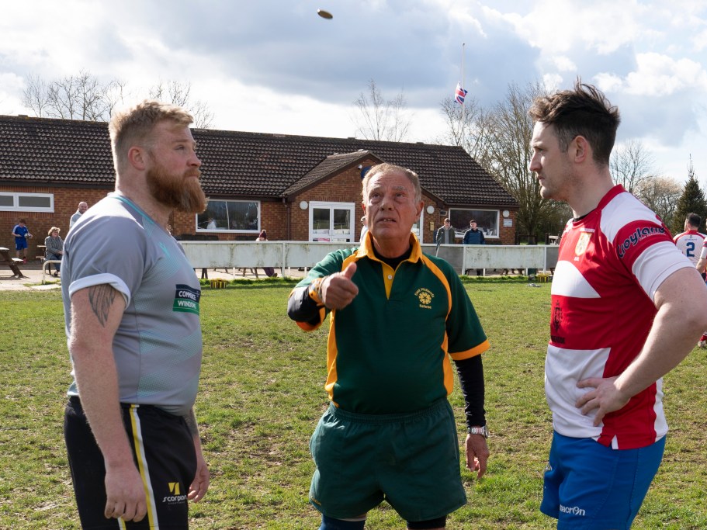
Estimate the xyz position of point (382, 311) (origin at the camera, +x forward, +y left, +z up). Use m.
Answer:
(2.79, -0.12, -0.20)

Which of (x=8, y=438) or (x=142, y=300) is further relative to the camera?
(x=8, y=438)

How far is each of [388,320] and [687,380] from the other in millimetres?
6615

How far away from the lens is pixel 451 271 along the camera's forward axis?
9.96 feet

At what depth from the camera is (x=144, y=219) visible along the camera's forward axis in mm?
2326

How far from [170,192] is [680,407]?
6344 millimetres

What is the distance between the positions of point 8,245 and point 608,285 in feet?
85.5

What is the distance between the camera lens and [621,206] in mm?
2482

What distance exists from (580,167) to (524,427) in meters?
4.05

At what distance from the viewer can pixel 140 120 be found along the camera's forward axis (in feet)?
7.89

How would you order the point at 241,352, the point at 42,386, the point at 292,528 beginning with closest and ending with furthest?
the point at 292,528, the point at 42,386, the point at 241,352

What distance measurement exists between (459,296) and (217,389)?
4815 millimetres

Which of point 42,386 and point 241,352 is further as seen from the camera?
point 241,352

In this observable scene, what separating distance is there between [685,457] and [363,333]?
3.99 meters

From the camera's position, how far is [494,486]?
15.6 feet

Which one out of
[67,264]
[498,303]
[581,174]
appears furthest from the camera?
[498,303]

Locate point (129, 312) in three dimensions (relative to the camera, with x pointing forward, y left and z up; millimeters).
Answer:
(2203, 742, -157)

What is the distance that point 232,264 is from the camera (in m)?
18.7

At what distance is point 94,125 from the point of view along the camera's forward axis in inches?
1111

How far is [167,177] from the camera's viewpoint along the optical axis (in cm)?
243

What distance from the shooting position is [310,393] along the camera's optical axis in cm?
722

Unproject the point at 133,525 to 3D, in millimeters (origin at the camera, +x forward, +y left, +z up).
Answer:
(2170, 721, -853)

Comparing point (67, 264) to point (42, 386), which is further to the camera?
point (42, 386)
